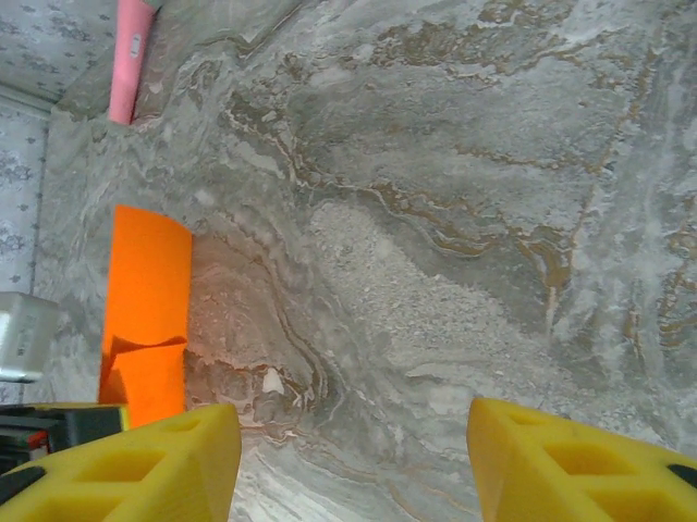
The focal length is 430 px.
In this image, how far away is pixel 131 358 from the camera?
31.0cm

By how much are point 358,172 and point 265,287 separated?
0.11 metres

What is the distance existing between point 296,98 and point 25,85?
0.59 m

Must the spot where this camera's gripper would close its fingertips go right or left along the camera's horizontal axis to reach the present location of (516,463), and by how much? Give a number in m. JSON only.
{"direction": "right", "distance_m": 0.026}

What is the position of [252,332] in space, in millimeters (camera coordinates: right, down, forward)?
(-73, 53, 319)

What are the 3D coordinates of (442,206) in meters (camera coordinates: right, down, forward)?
(0.051, -0.031, 0.235)

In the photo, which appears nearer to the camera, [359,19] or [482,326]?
[482,326]

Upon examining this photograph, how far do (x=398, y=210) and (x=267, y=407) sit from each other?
0.17m

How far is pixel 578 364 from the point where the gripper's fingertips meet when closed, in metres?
0.14

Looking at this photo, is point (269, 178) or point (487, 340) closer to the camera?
point (487, 340)

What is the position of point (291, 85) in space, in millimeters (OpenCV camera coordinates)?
(-45, -135, 325)

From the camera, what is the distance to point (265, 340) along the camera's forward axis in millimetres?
309

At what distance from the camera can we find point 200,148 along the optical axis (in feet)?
1.29

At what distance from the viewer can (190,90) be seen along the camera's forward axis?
1.369 feet

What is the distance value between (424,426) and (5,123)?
787 millimetres

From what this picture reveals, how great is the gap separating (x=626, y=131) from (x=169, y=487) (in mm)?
212

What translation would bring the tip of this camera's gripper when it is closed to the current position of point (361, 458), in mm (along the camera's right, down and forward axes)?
(5, 80, 155)

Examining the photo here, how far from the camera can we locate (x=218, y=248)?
0.36 m

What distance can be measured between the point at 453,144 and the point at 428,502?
192mm

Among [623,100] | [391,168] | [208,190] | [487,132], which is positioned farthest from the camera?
[208,190]

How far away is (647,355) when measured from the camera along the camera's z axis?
6.72 inches

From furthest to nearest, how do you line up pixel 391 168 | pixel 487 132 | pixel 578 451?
pixel 391 168, pixel 487 132, pixel 578 451

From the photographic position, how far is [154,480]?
0.200 ft

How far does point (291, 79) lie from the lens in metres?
0.33

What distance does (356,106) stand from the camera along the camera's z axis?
282mm

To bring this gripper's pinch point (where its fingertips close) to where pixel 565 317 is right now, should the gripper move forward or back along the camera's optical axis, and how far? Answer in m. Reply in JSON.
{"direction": "forward", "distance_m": 0.097}

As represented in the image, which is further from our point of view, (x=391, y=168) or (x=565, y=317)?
(x=391, y=168)
